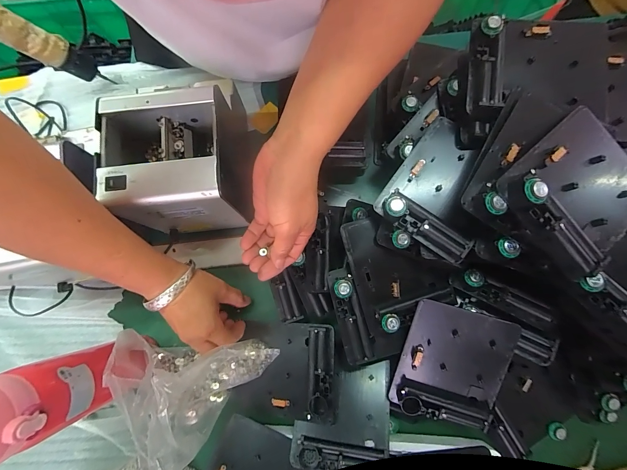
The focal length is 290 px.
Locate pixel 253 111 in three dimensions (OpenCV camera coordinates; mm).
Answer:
(-93, -191, 455)

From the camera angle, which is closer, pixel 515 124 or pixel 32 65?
pixel 515 124

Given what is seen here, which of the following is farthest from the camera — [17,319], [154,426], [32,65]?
[32,65]

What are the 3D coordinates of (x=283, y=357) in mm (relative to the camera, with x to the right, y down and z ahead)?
(-39, 158, 378)

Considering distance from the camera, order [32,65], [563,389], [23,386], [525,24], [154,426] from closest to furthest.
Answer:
[23,386] → [154,426] → [525,24] → [563,389] → [32,65]

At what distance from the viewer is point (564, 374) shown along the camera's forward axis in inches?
14.06

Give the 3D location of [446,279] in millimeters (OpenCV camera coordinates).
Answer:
(159, 53, 352)

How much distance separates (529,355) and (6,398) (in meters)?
0.465

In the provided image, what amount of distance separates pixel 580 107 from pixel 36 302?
693mm

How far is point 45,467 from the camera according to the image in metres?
0.385

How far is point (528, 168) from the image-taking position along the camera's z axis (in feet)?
0.833

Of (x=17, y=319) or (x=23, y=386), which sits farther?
(x=17, y=319)

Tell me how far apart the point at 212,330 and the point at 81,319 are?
0.679 feet

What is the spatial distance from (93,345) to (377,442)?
1.307 ft

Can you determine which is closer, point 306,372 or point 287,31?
point 287,31

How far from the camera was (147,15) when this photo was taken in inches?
9.44

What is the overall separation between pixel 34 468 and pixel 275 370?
34.5cm

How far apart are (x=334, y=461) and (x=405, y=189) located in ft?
1.023

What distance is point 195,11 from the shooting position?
0.234m

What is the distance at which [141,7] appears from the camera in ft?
0.758

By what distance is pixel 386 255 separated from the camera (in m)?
0.346

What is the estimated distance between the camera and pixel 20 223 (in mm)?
197

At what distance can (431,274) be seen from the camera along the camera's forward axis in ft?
1.151
